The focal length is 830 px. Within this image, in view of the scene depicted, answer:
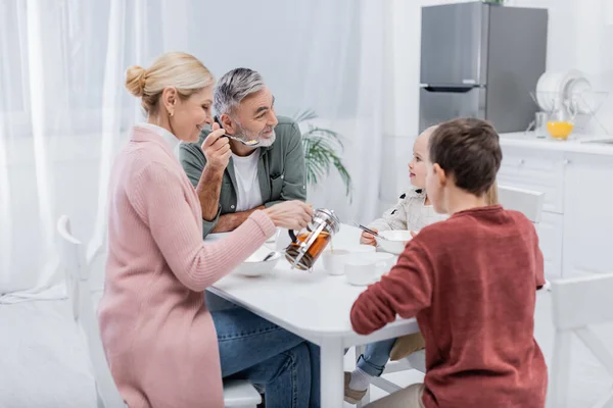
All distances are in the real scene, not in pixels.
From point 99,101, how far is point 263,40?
101 cm

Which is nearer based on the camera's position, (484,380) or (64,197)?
(484,380)

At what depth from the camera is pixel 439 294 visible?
1557 mm

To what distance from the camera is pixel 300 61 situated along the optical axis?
4.73 metres

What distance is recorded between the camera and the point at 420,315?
1607mm

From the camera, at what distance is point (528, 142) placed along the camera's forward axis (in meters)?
3.99

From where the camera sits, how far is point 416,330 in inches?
65.6

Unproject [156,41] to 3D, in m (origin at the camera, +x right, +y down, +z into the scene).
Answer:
(-0.75, -0.82, 4.16)

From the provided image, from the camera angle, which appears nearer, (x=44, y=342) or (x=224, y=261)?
(x=224, y=261)

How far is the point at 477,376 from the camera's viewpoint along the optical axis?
61.1 inches

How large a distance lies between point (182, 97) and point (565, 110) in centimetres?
274

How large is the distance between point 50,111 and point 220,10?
1.06 meters

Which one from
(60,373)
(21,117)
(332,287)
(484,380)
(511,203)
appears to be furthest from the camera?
(21,117)

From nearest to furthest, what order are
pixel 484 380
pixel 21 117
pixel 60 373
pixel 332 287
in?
1. pixel 484 380
2. pixel 332 287
3. pixel 60 373
4. pixel 21 117

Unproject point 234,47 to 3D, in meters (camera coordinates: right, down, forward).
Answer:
(-0.39, -0.85, 4.46)

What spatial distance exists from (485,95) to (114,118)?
6.14 feet

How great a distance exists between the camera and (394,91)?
5059mm

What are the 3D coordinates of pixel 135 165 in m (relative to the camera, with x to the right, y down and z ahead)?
(-0.37, -0.08, 1.77)

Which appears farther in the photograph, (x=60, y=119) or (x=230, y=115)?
(x=60, y=119)

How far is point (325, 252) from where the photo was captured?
197 centimetres

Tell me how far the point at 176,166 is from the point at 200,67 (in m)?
0.28

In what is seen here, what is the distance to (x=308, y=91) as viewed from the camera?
4.77 metres

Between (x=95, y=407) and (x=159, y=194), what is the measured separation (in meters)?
1.34
